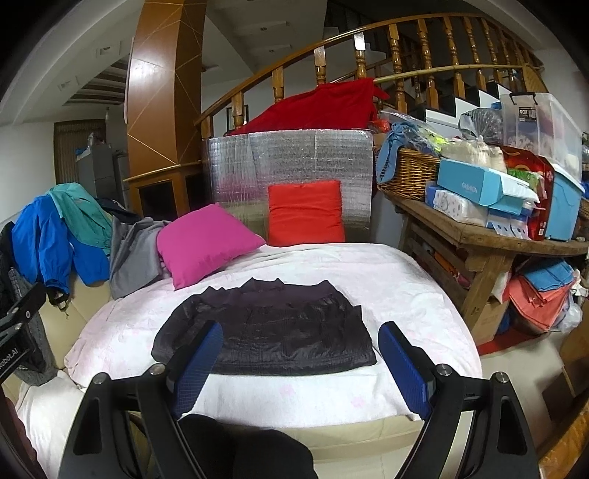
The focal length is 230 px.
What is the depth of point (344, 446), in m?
0.363
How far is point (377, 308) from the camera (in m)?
0.640
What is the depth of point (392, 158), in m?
0.815
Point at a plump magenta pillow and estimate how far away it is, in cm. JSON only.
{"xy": [205, 238], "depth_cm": 84.0}
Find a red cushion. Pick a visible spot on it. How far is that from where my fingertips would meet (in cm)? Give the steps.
Where the fingertips would meet: at (300, 321), depth ~ 12.9 cm
Red cushion: at (305, 213), depth ~ 118.7 cm
Ahead = object depth - fingertip depth = 118.7 - 12.9 = 105.8 cm
Right of the fingertips ~ 3.7 cm
Down from the fingertips ~ -27.9 cm
Total distance = sqrt(ahead**2 + right**2 + down**2) = sqrt(105.8**2 + 3.7**2 + (-27.9)**2) = 109.5 cm
